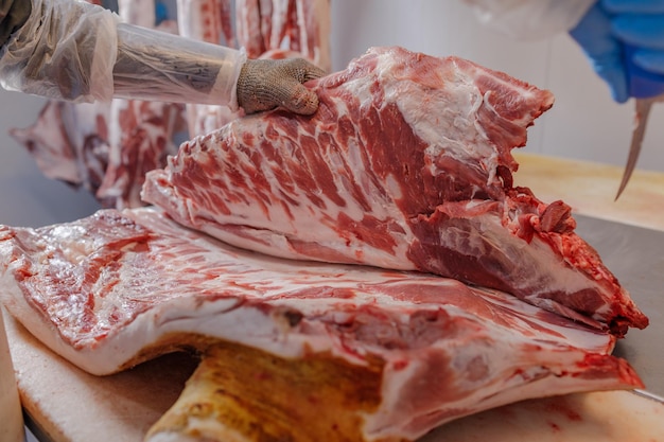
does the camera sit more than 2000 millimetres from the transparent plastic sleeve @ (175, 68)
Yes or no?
No.

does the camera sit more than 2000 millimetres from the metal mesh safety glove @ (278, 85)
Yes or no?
No.

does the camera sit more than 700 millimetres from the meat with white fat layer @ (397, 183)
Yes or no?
Yes.

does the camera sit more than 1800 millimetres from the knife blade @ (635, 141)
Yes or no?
No.

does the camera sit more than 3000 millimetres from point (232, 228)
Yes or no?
No.

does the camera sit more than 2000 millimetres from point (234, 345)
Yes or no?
No.

